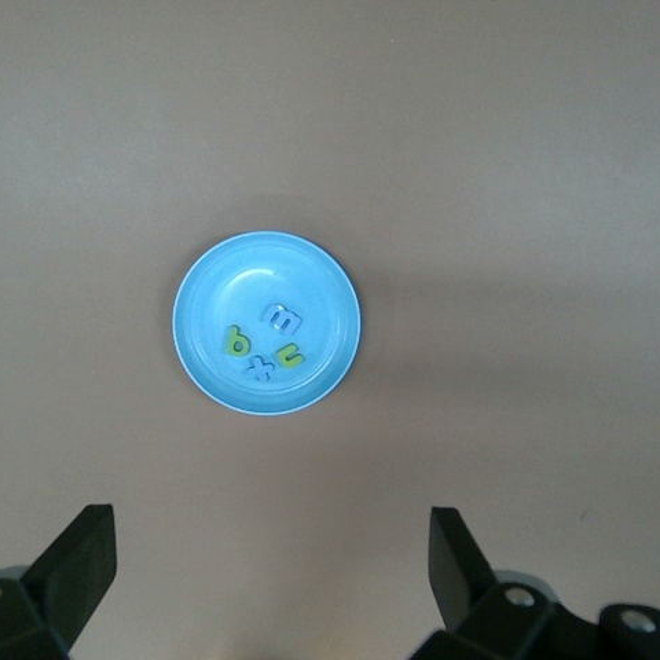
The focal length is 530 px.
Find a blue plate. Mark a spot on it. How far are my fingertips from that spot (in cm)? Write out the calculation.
Where the fingertips would meet: at (272, 537), depth ≈ 16.4 cm
Blue plate: at (266, 312), depth ≈ 58.6 cm
Forward = object depth − fingertip depth = 58.6 − 16.4 = 42.2 cm
Right of the fingertips ≈ -3.3 cm
Down from the fingertips ≈ -8.8 cm
Total distance = √(forward² + right² + down²) = √(42.2² + (-3.3)² + (-8.8)²) = 43.2 cm
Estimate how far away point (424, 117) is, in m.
0.56
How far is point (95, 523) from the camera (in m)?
0.14
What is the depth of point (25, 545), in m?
0.64
